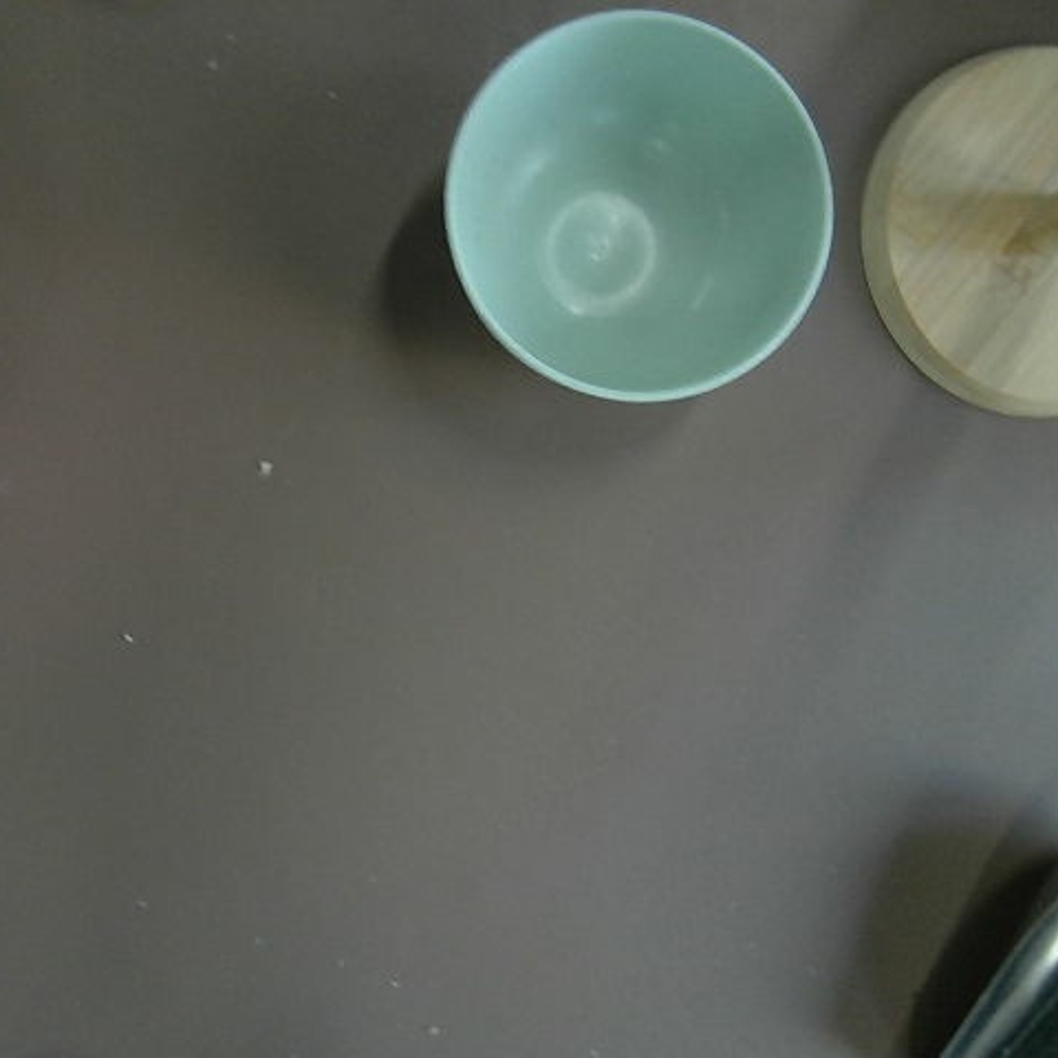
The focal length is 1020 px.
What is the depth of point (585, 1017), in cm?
40.1
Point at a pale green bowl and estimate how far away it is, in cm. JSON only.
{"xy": [640, 203], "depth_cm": 39.2}
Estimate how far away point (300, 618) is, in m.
0.39
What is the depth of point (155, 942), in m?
0.39
